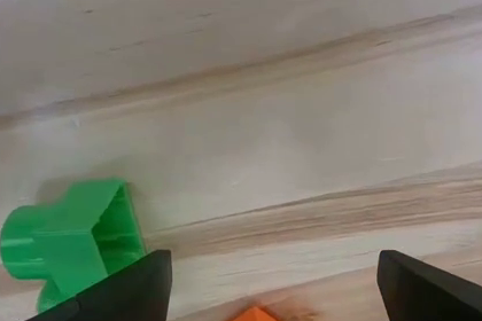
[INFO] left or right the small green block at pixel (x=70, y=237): left
